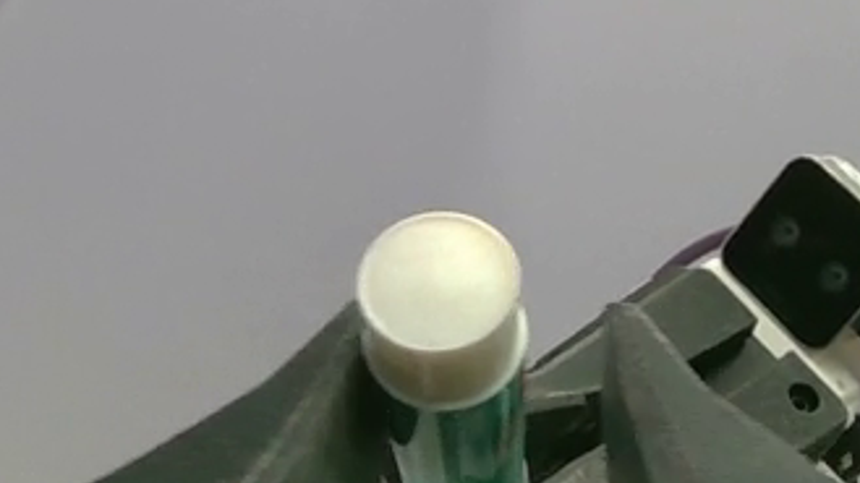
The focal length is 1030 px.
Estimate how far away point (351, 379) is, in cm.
11.4
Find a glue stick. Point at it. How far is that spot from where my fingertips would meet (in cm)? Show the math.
Where the fingertips would meet: at (495, 325), depth ~ 14.9 cm
Glue stick: at (443, 314), depth ~ 11.2 cm
Forward = object depth - fingertip depth = 11.2 - 14.9 = -3.7 cm
Right of the fingertips ~ -0.4 cm
Down from the fingertips ~ -0.6 cm
Total distance = sqrt(forward**2 + right**2 + down**2) = sqrt((-3.7)**2 + (-0.4)**2 + (-0.6)**2) = 3.8 cm
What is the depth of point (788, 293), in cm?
28.3
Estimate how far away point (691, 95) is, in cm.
82.5
